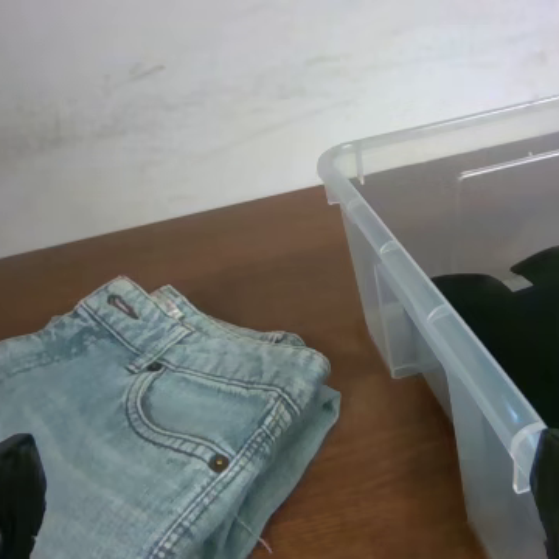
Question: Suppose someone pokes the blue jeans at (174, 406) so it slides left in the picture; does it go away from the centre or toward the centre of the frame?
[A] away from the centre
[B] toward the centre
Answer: [A]

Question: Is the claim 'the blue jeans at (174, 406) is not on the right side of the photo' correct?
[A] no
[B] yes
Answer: [B]

